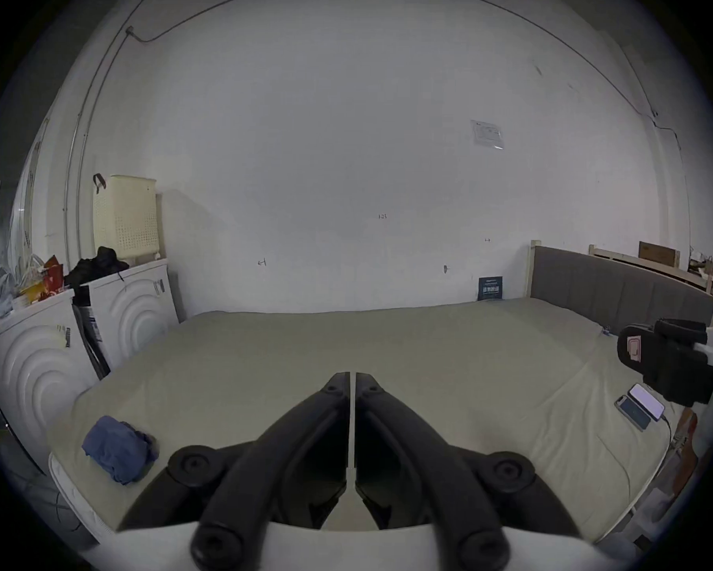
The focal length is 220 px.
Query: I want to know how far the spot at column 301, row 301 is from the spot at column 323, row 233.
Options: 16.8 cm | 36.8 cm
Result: 36.8 cm
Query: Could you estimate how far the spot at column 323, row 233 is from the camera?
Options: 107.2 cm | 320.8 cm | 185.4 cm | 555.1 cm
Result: 107.2 cm
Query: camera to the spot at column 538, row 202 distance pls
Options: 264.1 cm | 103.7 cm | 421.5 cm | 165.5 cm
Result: 103.7 cm
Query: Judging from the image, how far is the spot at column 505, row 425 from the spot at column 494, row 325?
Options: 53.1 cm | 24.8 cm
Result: 53.1 cm
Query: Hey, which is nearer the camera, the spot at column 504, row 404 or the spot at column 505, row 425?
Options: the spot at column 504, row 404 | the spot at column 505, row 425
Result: the spot at column 505, row 425
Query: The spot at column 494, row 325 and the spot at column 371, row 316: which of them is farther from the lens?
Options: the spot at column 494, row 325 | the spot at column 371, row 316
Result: the spot at column 371, row 316
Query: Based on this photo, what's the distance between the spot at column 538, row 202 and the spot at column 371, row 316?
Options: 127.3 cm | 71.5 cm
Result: 127.3 cm
